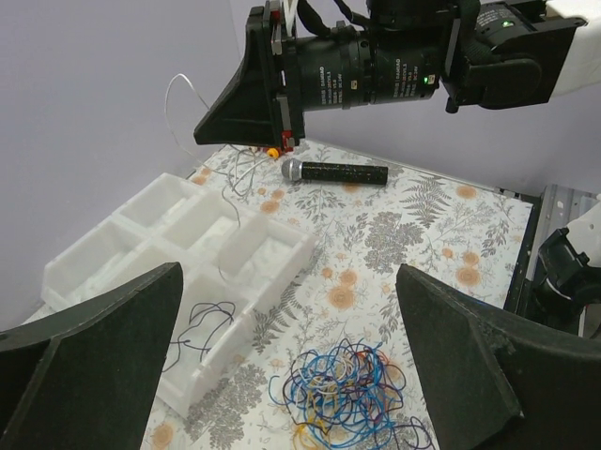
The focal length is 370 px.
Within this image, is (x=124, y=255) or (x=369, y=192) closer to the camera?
(x=124, y=255)

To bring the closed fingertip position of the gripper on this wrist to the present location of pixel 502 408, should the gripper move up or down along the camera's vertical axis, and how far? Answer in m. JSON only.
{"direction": "down", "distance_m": 0.019}

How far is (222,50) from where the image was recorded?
0.86 m

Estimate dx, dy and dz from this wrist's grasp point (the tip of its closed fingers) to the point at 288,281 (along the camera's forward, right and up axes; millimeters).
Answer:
(490, -6, -74)

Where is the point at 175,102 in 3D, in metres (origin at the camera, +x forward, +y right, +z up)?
(0.796, -0.256, 0.273)

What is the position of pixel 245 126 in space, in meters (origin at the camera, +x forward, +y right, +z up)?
(0.318, -0.041, 0.088)

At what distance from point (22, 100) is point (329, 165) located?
0.55 meters

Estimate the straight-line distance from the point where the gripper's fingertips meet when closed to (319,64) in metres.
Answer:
0.19

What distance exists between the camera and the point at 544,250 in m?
0.52

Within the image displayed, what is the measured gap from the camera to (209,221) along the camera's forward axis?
2.467ft

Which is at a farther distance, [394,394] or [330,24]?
[330,24]

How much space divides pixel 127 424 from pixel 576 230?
21.81 inches

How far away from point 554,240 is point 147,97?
745mm

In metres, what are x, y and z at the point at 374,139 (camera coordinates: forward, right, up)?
(0.883, 0.195, 0.214)

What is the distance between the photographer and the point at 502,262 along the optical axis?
640mm

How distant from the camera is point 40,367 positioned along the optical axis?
66mm

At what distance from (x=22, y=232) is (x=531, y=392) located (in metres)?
0.74

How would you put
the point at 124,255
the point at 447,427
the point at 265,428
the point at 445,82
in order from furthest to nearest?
1. the point at 124,255
2. the point at 265,428
3. the point at 445,82
4. the point at 447,427

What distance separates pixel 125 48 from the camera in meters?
0.66

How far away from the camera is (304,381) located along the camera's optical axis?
0.53m

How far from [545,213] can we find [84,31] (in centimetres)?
88.3

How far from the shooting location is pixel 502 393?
2.98 inches

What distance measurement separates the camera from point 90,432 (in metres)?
0.08

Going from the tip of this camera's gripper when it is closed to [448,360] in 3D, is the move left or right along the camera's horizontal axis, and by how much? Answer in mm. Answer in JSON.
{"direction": "right", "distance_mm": 44}

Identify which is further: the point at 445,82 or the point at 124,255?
the point at 124,255

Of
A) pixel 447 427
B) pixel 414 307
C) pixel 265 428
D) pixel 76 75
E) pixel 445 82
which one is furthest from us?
pixel 76 75

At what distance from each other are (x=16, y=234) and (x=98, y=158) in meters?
0.19
